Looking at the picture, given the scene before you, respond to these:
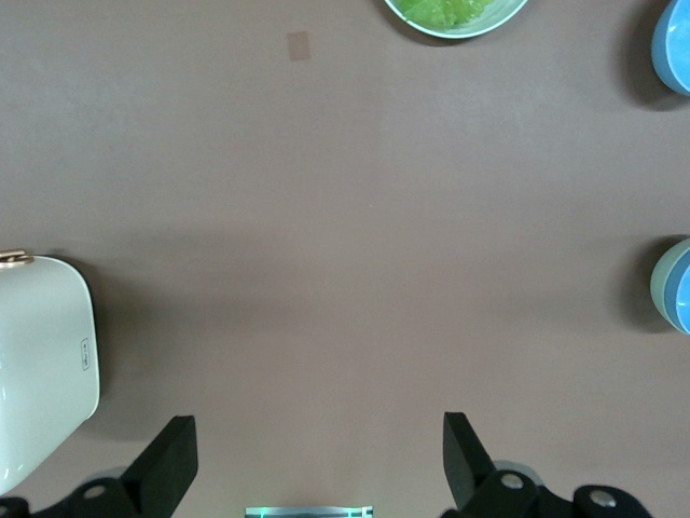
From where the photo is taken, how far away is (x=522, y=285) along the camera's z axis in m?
0.552

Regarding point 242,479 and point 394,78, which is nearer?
point 394,78

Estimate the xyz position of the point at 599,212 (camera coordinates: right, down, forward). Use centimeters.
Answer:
(32.2, -6.6, 53.1)

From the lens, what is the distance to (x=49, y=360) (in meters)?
0.457

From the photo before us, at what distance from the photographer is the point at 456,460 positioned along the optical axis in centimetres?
13.0

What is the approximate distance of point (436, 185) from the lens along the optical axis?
51.7 centimetres

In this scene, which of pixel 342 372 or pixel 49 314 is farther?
pixel 342 372

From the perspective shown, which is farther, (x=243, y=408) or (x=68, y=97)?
(x=243, y=408)

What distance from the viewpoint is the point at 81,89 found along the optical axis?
0.475 metres

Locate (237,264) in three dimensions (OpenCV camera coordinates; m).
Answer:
(-0.141, 0.002, 0.533)

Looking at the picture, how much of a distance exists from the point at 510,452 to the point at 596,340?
8.13 inches

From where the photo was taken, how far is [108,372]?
564 millimetres

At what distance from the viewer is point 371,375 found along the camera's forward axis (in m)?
0.577

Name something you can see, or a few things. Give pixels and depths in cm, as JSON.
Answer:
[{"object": "green bowl", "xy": [659, 284], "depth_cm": 51.6}]

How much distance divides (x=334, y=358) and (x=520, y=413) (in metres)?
0.282

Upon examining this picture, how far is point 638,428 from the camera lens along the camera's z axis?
612 millimetres

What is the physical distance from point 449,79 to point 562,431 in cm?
51.6

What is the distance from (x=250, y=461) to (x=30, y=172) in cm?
47.6
